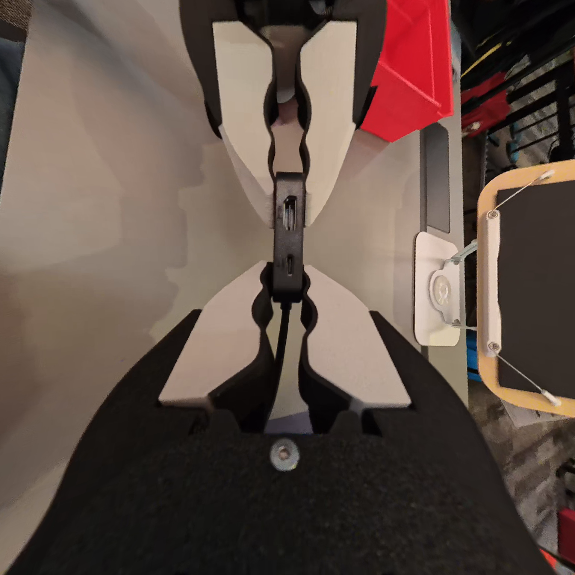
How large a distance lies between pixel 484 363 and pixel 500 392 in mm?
41

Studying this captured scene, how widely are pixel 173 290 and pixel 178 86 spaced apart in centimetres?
22.6

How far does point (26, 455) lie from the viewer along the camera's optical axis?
19.1 cm

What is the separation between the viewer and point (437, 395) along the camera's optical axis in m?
0.065

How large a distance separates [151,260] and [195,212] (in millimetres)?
71

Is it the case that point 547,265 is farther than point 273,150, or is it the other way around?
point 547,265

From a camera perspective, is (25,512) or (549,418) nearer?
(25,512)

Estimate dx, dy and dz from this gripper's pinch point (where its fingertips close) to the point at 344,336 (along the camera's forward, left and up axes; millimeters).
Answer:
(-60, -20, -27)

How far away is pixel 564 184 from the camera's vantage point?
0.330 m

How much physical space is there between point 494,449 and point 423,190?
8.605 ft

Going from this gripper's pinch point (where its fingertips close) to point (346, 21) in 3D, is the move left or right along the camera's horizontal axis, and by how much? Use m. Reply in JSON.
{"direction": "right", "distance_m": 0.028}

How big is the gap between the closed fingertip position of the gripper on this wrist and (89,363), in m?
0.205

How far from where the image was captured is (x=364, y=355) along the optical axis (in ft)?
0.248

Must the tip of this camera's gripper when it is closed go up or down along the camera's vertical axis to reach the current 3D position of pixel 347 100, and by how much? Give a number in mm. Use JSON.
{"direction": "up", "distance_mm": 81}

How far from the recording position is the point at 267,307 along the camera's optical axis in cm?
10.2

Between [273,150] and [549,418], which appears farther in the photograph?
[549,418]

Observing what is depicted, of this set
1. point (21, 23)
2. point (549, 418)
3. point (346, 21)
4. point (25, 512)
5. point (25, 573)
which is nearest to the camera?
point (25, 573)

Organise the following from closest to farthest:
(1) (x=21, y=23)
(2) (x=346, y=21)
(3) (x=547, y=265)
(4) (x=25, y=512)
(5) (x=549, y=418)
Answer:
(2) (x=346, y=21) → (4) (x=25, y=512) → (3) (x=547, y=265) → (1) (x=21, y=23) → (5) (x=549, y=418)

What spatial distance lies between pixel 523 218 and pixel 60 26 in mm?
572

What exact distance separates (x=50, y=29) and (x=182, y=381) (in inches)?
13.63

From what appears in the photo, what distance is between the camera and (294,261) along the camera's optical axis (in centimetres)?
11.0

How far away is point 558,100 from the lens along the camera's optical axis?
5.784ft

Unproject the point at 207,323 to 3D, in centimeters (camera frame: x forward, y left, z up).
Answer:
(8.6, 2.9, -1.3)

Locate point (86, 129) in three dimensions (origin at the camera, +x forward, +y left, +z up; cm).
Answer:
(22.4, 18.6, 14.7)

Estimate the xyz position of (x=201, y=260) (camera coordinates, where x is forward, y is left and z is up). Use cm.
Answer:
(26.9, 9.6, 3.0)

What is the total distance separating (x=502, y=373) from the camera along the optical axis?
33.4cm

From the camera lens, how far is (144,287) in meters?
0.240
